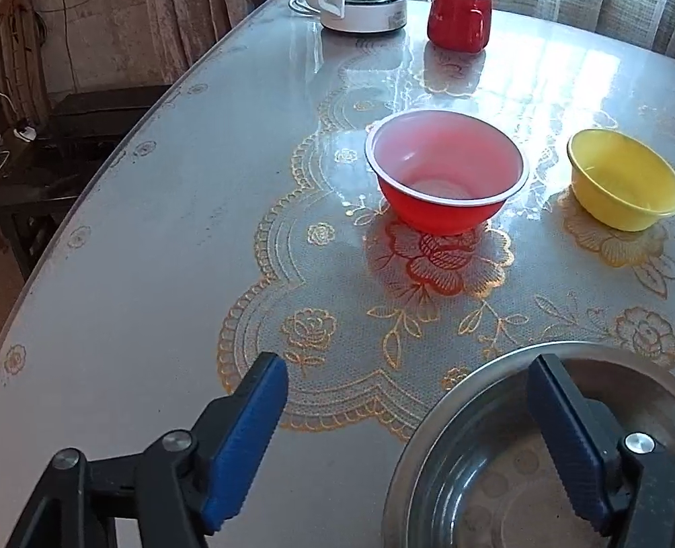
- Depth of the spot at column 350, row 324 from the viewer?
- It's 25.0 cm away.
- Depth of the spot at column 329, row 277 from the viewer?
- It's 27.3 cm away.
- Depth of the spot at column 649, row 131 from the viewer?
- It's 37.7 cm away.
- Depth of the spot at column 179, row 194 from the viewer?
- It's 33.1 cm away.
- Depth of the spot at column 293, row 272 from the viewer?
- It's 27.6 cm away.
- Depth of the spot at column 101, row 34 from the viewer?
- It's 109.4 cm away.
